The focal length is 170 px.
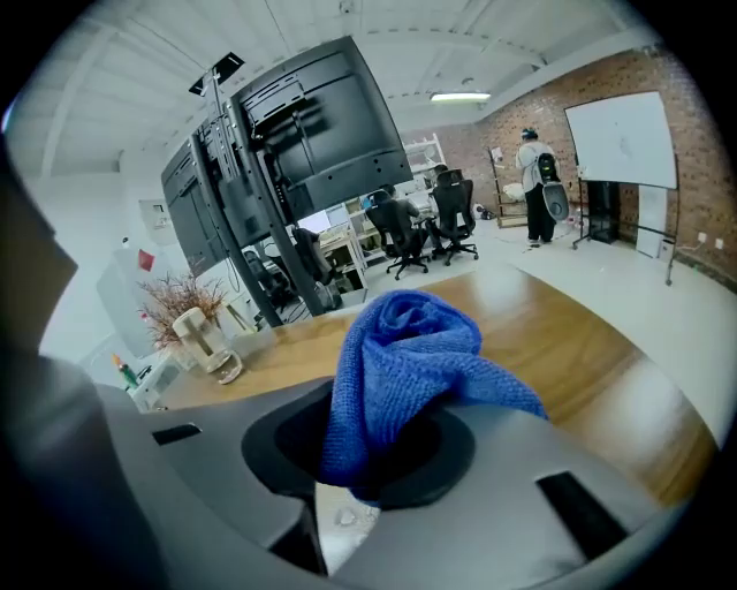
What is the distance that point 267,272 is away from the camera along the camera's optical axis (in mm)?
2461

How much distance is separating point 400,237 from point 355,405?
202.1 cm

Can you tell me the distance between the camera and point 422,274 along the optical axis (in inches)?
82.57

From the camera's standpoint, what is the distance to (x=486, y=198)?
10.104 feet

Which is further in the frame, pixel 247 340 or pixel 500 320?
pixel 247 340

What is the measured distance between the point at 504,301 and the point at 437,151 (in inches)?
140.94

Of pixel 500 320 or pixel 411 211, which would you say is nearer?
pixel 500 320

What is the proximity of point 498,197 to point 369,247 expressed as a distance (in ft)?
9.25

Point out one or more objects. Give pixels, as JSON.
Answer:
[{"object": "cloth", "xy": [403, 358]}]

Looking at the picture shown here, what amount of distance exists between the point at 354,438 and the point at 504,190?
12.622 ft

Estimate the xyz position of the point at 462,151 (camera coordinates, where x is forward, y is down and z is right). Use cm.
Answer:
(274.7, -290.0, 199.4)

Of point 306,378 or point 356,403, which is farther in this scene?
point 306,378

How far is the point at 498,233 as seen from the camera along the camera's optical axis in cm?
246.0

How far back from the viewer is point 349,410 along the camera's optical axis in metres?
0.08

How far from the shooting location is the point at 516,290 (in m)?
0.24

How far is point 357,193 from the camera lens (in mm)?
487

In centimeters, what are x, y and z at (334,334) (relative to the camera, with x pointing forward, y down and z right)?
(32.4, 8.4, -6.1)

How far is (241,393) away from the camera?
24.0 cm
